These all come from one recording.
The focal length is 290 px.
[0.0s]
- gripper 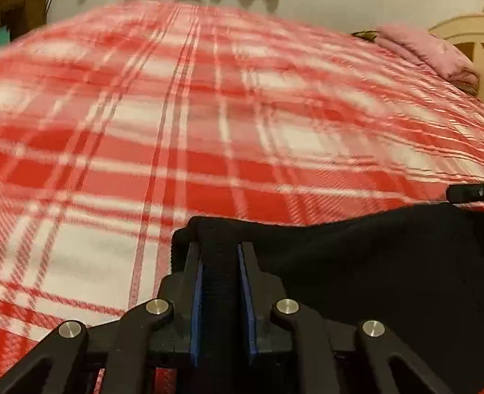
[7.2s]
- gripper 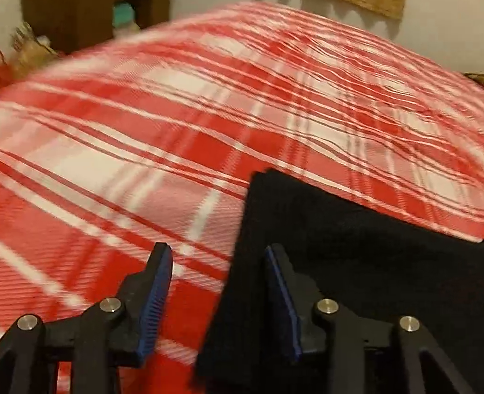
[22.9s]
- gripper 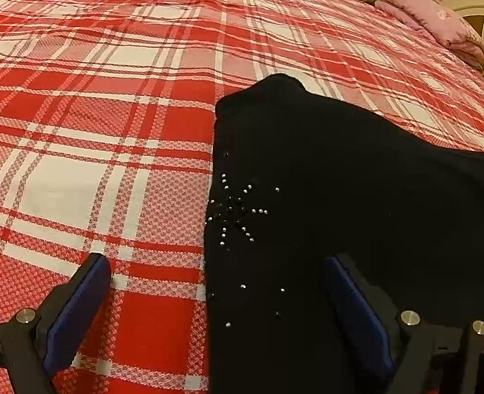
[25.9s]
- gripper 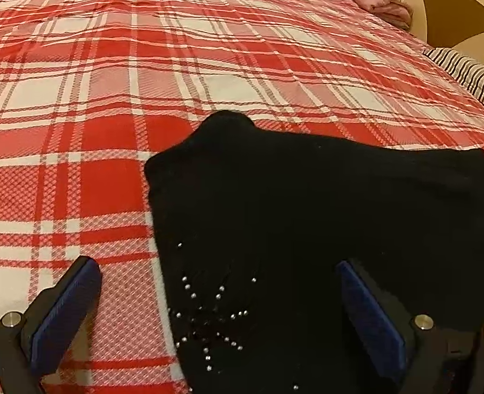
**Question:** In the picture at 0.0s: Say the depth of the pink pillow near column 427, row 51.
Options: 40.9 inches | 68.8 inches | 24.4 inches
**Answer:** 40.9 inches

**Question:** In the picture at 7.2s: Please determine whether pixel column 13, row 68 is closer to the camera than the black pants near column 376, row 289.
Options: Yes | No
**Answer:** No

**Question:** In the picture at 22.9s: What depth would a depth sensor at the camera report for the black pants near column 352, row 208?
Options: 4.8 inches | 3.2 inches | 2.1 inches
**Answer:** 4.8 inches

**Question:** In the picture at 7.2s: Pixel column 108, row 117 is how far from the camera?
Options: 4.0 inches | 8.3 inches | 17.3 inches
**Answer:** 8.3 inches

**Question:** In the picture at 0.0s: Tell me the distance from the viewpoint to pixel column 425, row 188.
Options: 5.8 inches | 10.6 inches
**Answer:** 10.6 inches

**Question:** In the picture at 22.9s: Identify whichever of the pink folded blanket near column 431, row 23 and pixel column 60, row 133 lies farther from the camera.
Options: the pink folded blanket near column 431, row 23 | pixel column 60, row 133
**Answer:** the pink folded blanket near column 431, row 23

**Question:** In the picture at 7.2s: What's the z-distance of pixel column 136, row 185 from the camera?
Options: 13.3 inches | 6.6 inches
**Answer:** 6.6 inches

